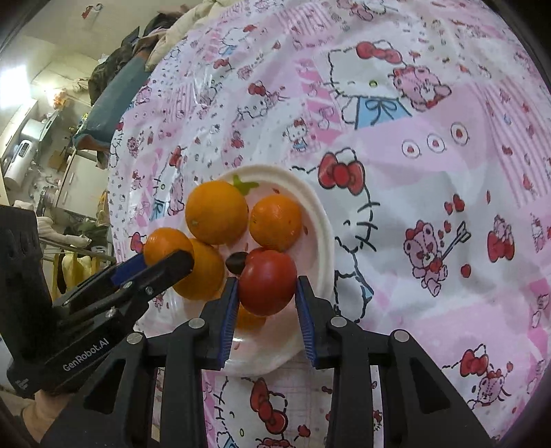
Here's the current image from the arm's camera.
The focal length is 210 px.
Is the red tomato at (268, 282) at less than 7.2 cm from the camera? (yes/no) no
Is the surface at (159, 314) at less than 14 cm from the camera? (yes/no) no
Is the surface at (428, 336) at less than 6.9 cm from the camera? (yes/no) no
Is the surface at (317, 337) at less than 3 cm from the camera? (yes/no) no
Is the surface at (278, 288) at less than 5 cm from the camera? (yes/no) no
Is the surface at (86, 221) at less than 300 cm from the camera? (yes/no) yes
